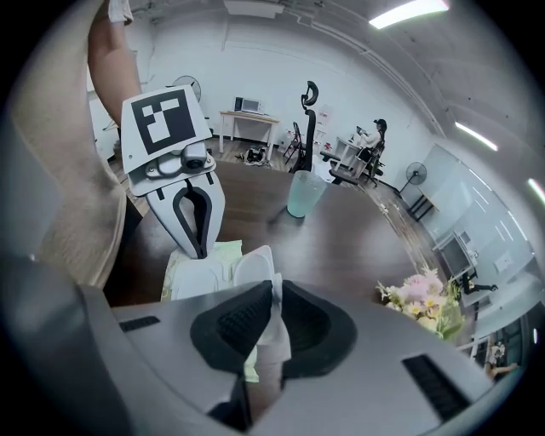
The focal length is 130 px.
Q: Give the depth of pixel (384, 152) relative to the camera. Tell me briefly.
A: Approximately 2.904 m.
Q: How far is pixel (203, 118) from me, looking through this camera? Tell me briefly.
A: Maybe 0.102 m.
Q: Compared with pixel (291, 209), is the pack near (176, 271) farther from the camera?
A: Nope.
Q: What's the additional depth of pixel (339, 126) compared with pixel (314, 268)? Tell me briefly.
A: It's 2.346 m farther away.
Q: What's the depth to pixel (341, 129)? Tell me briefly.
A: Its depth is about 2.642 m.
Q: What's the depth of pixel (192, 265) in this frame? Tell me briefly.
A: It's 0.139 m away.
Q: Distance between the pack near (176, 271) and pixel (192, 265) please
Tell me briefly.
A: Best guess: 0.021 m.
